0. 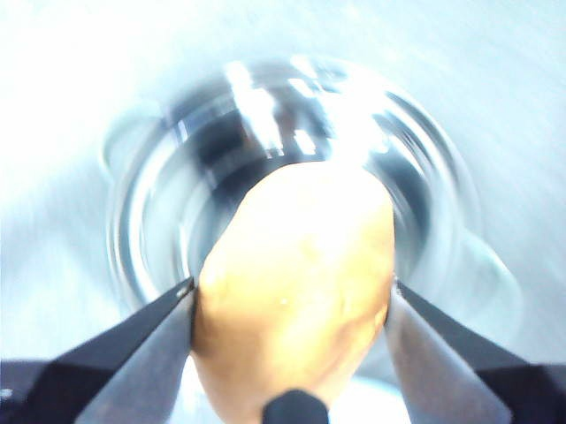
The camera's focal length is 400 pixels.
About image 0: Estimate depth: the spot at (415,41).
46cm
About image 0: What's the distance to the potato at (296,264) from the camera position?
10cm
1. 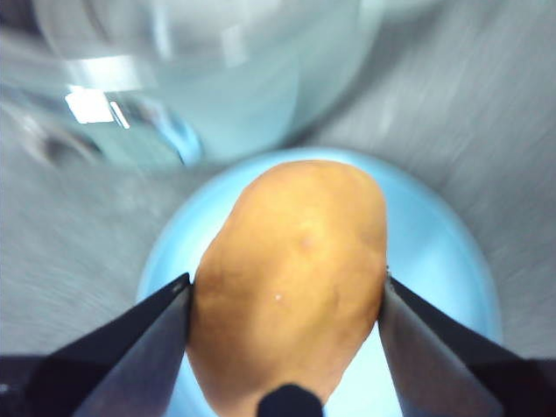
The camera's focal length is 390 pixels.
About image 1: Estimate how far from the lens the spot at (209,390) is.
11cm
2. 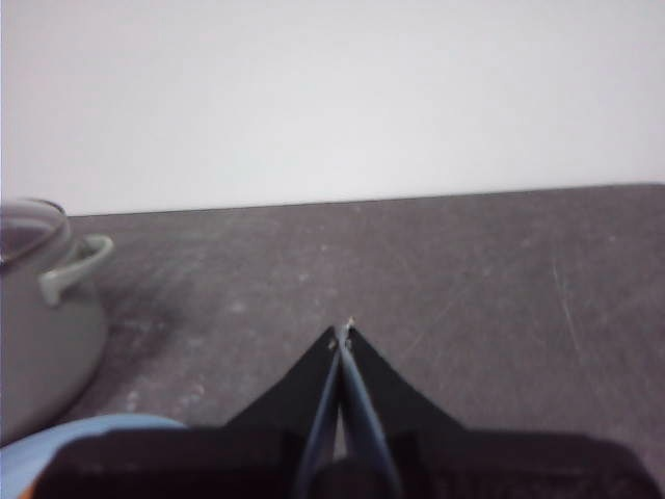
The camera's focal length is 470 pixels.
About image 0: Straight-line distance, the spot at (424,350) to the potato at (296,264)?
4cm
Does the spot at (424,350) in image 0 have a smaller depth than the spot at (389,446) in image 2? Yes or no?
no
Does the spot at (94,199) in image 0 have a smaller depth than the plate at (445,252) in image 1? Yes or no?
no
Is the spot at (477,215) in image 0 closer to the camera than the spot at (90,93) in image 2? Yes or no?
yes
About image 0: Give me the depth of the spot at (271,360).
10cm
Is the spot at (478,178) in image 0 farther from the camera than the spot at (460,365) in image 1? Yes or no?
yes
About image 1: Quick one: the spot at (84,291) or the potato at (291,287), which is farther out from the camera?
the spot at (84,291)
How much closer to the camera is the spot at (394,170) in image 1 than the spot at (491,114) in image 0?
17cm
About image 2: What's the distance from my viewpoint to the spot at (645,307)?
44cm
